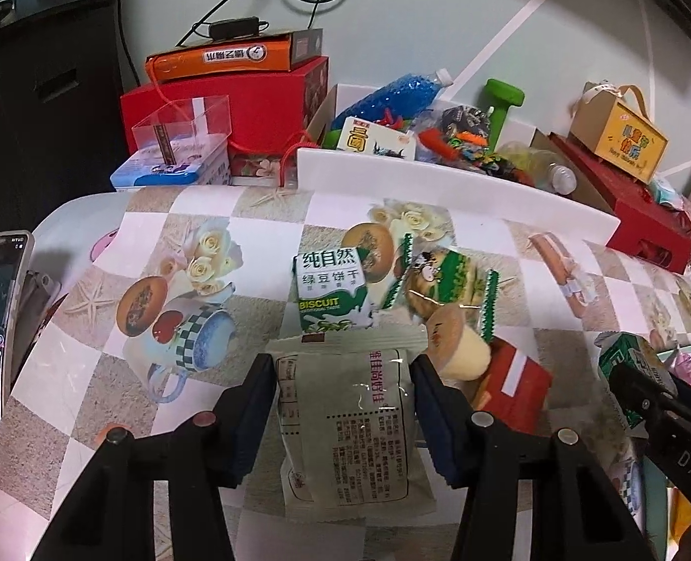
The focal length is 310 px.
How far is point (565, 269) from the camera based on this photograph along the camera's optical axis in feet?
0.769

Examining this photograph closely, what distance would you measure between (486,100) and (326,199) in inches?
16.43

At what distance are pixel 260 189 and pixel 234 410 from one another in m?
0.216

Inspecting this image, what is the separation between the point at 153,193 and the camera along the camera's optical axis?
24.2 centimetres

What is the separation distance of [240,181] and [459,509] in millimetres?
460

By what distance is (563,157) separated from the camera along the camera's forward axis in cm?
39.3

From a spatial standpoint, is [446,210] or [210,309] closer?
[210,309]

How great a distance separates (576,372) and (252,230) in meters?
0.273

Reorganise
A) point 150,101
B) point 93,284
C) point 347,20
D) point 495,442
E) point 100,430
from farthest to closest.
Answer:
point 347,20 → point 150,101 → point 93,284 → point 100,430 → point 495,442

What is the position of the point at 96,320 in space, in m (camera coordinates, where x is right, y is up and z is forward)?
(-0.180, -0.028, 0.167)

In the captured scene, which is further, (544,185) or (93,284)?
(544,185)

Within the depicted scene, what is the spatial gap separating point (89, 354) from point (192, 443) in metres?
0.163

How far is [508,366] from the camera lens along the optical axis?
15.3cm

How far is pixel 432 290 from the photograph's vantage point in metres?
0.187

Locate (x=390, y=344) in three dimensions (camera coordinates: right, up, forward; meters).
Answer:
(0.016, -0.023, 0.111)

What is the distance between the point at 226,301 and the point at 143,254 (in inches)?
3.69

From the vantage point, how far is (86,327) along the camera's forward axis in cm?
16.0

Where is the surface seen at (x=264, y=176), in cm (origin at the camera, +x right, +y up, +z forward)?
(-12.0, 15.4, 42.6)

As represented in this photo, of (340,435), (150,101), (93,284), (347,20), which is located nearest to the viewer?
(340,435)

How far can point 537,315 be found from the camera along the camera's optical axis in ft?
0.673

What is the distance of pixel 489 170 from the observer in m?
0.409

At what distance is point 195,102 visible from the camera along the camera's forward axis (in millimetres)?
324

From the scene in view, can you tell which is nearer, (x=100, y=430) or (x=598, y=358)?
(x=100, y=430)
